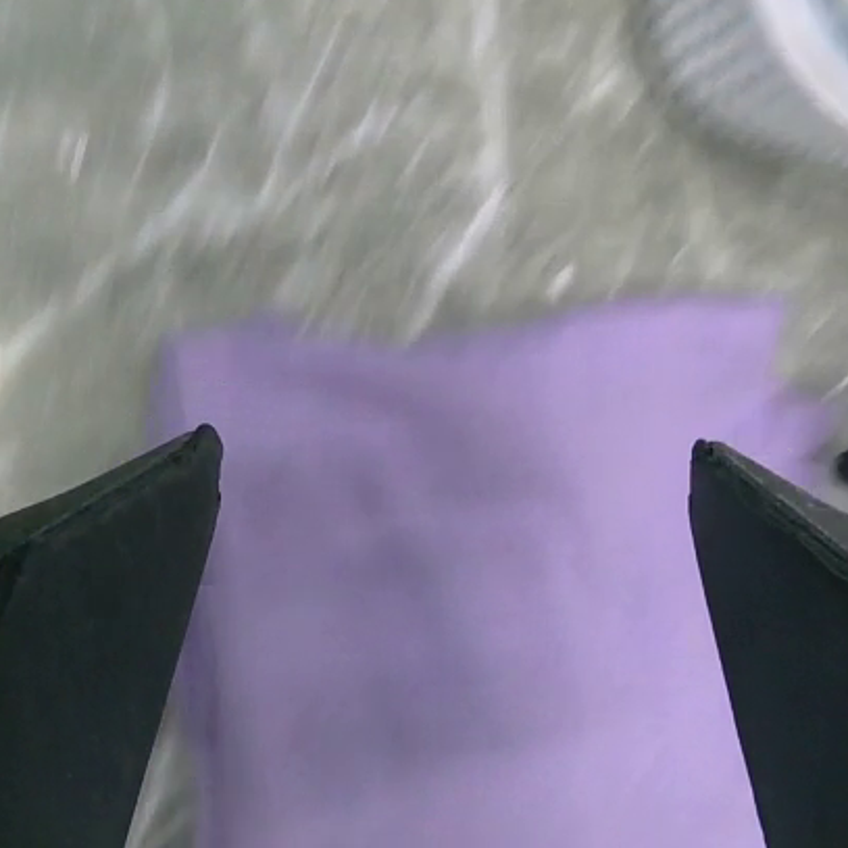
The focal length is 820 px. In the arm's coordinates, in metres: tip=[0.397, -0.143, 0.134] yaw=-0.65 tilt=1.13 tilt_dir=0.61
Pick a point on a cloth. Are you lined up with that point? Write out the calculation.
Cloth: pixel (453, 638)
Spot straight below the gripper: (250, 465)
Gap right in the picture ≈ 0.075 m
Gap up in the picture ≈ -0.059 m
Picture right, in the arm's axes = (cos(yaw), sin(yaw)) = (cos(-0.65), sin(-0.65)) = (0.796, -0.605)
Picture up, in the arm's axes = (-sin(yaw), cos(yaw)) = (0.605, 0.796)
Move = gap right · picture right + gap up · picture up = 0.075 · (0.796, -0.605) + (-0.059) · (0.605, 0.796) = (0.024, -0.092) m
New position = tip + move = (0.397, -0.143) + (0.024, -0.092) = (0.421, -0.235) m
Distance to move = √(0.024² + (-0.092)²) = 0.095 m
Lined up (within 0.02 m)? 0.095 ≥ 0.02, so no
